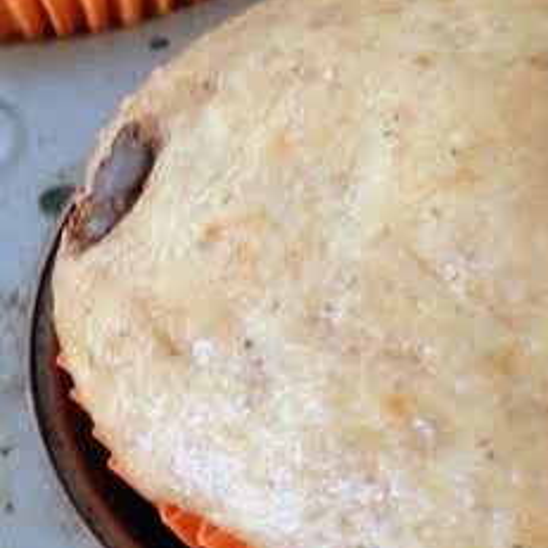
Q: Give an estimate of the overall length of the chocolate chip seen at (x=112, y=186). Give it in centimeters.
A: 1.3 centimetres
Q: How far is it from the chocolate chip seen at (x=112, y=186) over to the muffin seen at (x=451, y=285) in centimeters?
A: 3.8 centimetres
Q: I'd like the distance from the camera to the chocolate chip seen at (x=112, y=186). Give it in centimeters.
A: 20.4 centimetres
